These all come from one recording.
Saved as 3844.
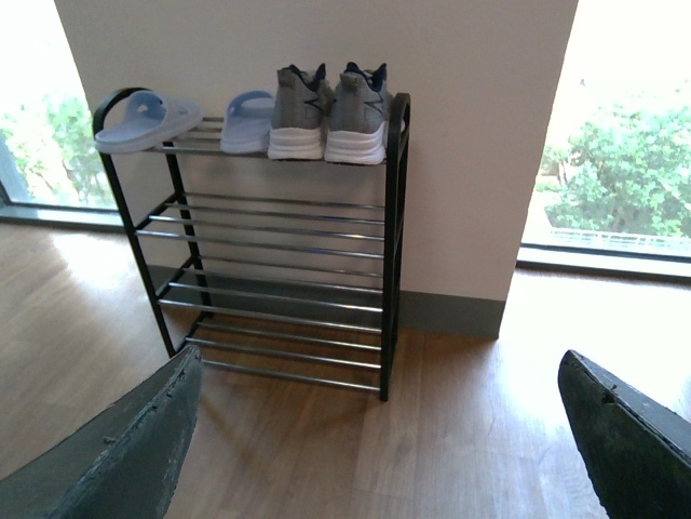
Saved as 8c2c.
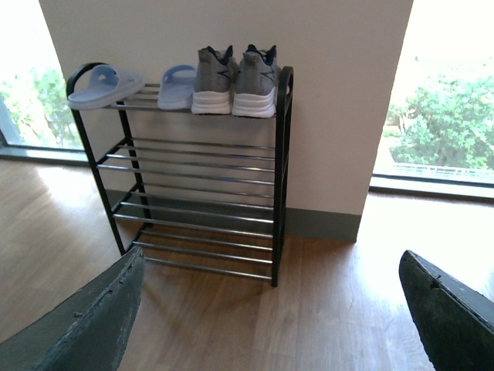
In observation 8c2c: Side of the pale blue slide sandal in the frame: left.
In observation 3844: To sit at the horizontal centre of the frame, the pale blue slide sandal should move right.
